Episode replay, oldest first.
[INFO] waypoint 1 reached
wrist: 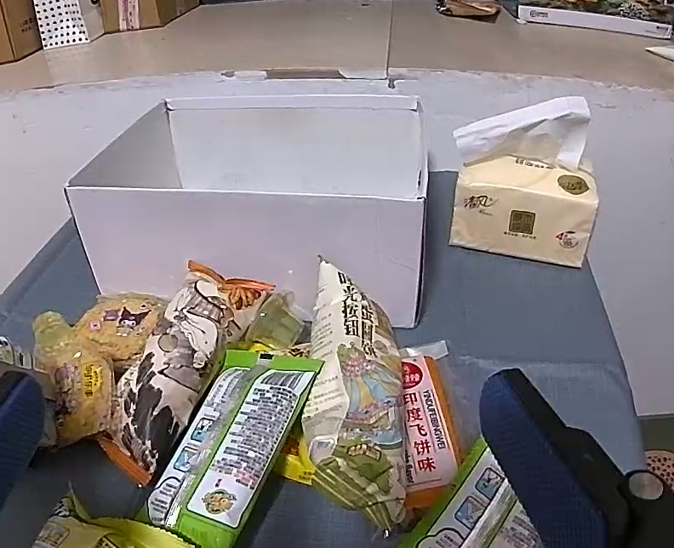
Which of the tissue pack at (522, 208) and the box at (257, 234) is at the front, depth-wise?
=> box
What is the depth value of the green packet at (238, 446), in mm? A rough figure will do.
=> 288
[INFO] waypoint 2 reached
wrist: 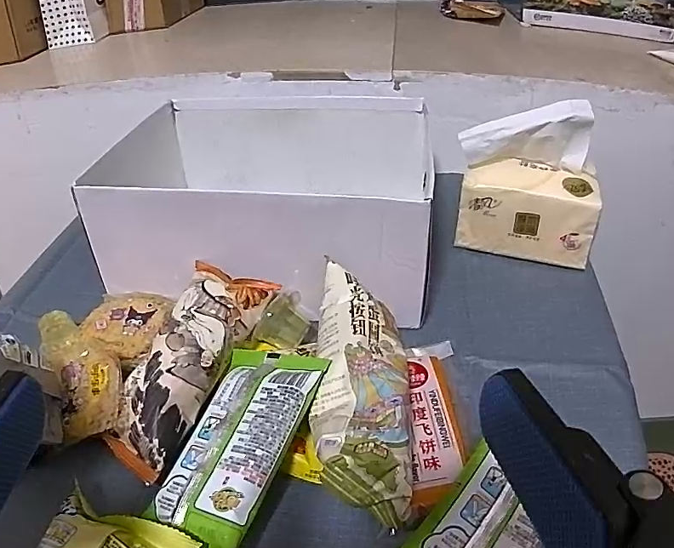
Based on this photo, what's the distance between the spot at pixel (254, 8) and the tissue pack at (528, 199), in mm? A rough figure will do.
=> 759
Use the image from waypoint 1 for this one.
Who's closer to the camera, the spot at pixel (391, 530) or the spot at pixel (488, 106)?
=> spot at pixel (391, 530)
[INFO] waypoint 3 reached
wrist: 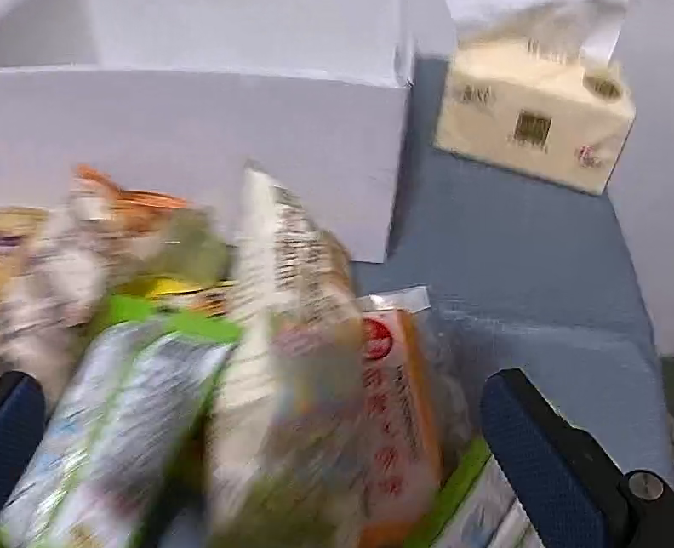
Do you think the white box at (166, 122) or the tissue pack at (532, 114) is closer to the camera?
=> white box
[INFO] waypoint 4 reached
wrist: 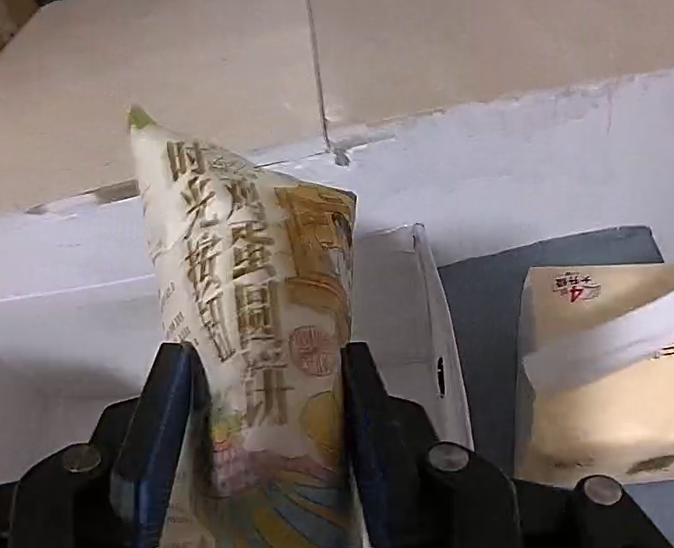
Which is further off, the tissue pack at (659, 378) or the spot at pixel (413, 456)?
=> tissue pack at (659, 378)
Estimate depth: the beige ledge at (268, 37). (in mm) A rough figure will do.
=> 353
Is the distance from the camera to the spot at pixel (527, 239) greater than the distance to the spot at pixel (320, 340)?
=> Yes
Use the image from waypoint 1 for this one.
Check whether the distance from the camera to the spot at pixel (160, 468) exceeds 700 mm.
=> No
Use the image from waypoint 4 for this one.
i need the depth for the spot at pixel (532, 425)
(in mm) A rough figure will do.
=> 207
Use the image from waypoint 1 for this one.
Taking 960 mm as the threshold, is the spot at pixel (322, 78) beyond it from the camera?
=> No
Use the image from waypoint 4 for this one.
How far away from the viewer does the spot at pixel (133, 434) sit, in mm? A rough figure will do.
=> 80
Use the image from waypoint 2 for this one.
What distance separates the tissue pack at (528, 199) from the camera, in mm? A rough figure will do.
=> 442
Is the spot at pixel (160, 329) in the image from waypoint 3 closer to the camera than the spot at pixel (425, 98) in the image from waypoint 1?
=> Yes
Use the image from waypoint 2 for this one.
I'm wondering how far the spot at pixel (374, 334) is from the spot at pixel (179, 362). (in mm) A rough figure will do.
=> 130
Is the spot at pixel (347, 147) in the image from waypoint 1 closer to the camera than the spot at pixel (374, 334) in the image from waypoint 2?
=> No
